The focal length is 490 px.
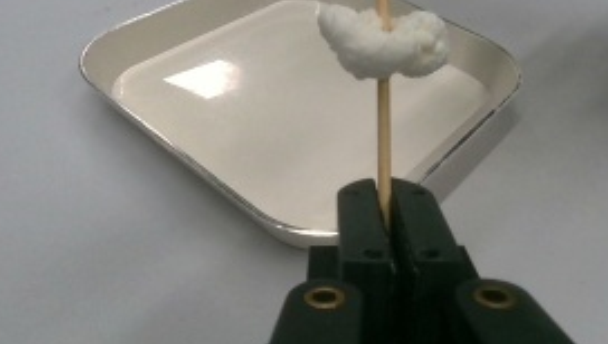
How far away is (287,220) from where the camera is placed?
17.1cm

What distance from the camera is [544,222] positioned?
0.581 ft

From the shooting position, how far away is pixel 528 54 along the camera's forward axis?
0.26 m

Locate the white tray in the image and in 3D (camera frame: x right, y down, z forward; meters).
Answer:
(226,81), at (-0.035, -0.041, 0.226)

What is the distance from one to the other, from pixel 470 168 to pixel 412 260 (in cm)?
13.1

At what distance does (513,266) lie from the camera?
16.3 cm

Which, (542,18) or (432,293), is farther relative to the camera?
(542,18)

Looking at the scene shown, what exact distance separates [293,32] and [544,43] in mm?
141

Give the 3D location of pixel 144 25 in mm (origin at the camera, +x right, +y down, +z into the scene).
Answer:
(-72, -66, 228)

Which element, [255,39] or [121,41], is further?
[255,39]

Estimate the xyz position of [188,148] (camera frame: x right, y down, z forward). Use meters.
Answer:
(-0.045, -0.009, 0.194)

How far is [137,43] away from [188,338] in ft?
0.47

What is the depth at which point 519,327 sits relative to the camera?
6.1 cm

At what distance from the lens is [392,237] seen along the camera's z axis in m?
0.09

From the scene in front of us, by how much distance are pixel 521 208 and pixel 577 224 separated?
2.1 centimetres

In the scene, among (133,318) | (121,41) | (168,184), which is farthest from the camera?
(121,41)

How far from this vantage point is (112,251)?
16.1 centimetres

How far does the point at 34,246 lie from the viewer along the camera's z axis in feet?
0.53
